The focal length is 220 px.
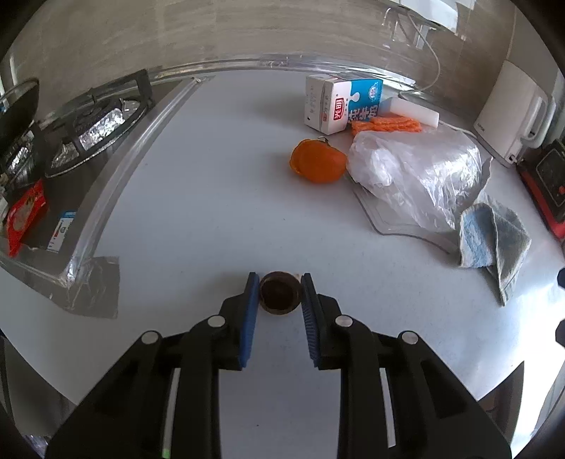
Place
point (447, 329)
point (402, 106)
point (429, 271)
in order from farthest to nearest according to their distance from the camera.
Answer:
point (402, 106) → point (429, 271) → point (447, 329)

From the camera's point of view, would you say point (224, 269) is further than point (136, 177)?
No

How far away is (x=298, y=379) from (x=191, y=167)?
188 millimetres

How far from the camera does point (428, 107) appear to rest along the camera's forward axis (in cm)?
35.7

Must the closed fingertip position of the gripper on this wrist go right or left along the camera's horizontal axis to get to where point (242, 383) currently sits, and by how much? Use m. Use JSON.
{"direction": "left", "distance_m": 0.019}

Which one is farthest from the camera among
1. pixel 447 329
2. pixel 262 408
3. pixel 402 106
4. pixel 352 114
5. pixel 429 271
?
pixel 352 114

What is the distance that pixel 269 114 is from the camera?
0.245 m

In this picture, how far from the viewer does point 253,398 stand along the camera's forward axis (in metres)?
0.090

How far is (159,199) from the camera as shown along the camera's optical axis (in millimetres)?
162

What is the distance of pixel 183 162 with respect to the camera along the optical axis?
0.618 feet

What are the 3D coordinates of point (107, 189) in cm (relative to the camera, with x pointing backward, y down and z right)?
(-16.0, -3.9, -16.6)

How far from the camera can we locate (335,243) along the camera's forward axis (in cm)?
14.7

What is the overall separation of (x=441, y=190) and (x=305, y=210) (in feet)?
0.352

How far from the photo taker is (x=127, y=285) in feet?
0.393

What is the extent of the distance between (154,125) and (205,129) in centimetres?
8.2

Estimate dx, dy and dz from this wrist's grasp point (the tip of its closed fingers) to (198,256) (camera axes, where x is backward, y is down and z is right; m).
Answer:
(-0.006, -0.017, -0.053)

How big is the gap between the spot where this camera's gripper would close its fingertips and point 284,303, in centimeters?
1.7

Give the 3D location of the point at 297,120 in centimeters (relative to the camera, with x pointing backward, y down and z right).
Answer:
(-23.9, -13.2, 2.3)

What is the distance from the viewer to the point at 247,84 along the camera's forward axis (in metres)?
0.314

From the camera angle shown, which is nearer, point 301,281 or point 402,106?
point 301,281

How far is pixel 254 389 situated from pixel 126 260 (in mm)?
123

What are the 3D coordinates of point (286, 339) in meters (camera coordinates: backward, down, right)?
(-0.110, 0.061, 0.004)

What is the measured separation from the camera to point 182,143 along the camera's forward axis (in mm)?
207

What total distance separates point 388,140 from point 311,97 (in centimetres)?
11.5

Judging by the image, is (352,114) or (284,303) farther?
(352,114)

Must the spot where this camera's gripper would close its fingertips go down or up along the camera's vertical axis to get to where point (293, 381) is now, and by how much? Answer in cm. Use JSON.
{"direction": "down", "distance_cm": 4.7}
